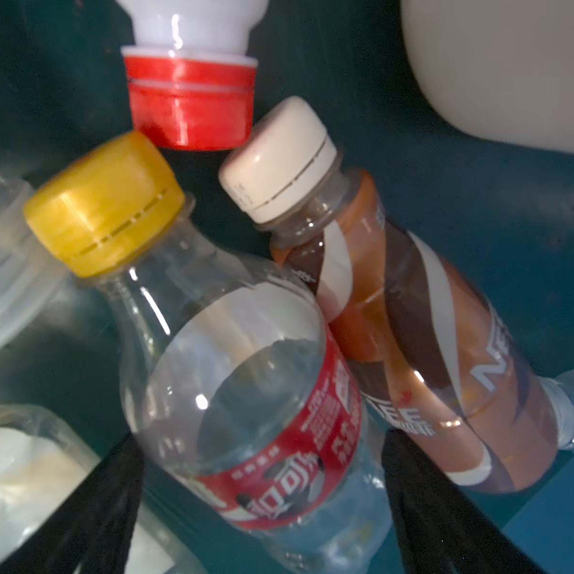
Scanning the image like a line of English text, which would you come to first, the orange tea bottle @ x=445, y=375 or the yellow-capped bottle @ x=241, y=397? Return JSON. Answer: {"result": "the yellow-capped bottle"}
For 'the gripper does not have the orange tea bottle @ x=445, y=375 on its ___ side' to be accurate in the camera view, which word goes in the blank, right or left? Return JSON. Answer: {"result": "left"}
